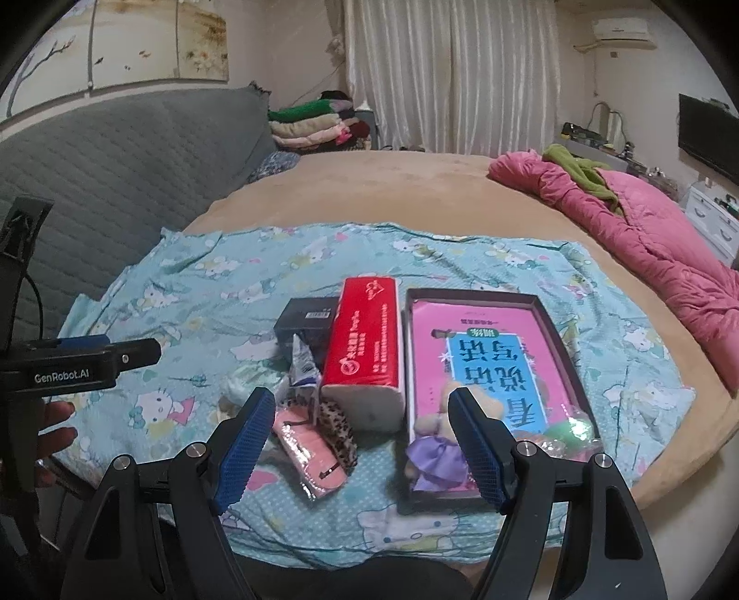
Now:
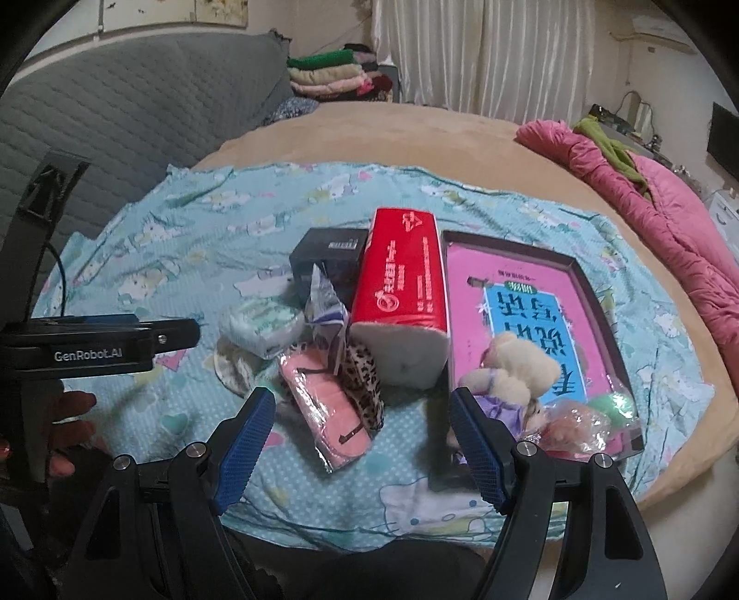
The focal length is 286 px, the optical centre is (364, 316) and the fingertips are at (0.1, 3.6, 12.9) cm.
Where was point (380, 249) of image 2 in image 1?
[346, 320]
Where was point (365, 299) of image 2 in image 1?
[332, 365]
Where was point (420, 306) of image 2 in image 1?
[376, 368]
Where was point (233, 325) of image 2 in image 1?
[231, 388]
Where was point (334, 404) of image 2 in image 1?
[314, 448]
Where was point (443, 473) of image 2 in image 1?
[408, 499]
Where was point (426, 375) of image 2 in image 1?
[391, 421]
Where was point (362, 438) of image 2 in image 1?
[339, 474]
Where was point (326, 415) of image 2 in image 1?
[308, 457]
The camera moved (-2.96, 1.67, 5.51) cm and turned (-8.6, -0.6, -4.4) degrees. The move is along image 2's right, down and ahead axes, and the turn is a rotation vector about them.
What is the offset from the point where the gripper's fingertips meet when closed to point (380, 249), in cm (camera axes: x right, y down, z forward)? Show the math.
Same point in image 1: (346, 320)
Lens distortion: small
With the camera's turn undone = (346, 320) rotated by (8.6, 0.6, 4.4) degrees = (350, 276)
Disparity in x = 350 − 380 = -30 px
Pixels from centre = 350 − 364 = -14 px
Depth = (focal length × move right − pixels from centre × move ahead) / disparity = (286 × (-2.96) − (-14) × 5.51) / (-30) = (-846.56 − (-77.14)) / (-30) = -769.42 / (-30) = 25.6 cm
Right of the camera = (x − centre x) × depth / focal length = (380 − 364) × 25.6 / 286 = 1.4 cm
Down from the camera = (y − centre y) × depth / focal length = (249 − 316) × 25.6 / 286 = -6.0 cm
From the fingertips = (right, down, depth) − fingertips = (1.4, -6.0, 25.6) − (0.1, 3.6, 12.9) = (1.3, -9.6, 12.7) cm
Between the fingers? no
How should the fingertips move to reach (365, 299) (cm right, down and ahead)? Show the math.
Same point in image 1: (332, 365)
Lens distortion: small
With the camera's turn undone = (332, 365) rotated by (8.6, 0.6, 4.4) degrees = (333, 319)
Disparity in x = 333 − 365 = -32 px
Pixels from centre = 333 − 364 = -31 px
Depth = (focal length × move right − pixels from centre × move ahead) / disparity = (286 × (-2.96) − (-31) × 5.51) / (-32) = (-846.56 − (-170.81)) / (-32) = -675.75 / (-32) = 21.1 cm
Right of the camera = (x − centre x) × depth / focal length = (365 − 364) × 21.1 / 286 = 0.1 cm
Down from the camera = (y − centre y) × depth / focal length = (299 − 316) × 21.1 / 286 = -1.3 cm
From the fingertips = (right, down, depth) − fingertips = (0.1, -1.3, 21.1) − (0.1, 3.6, 12.9) = (0.0, -4.9, 8.2) cm
Between the fingers? no
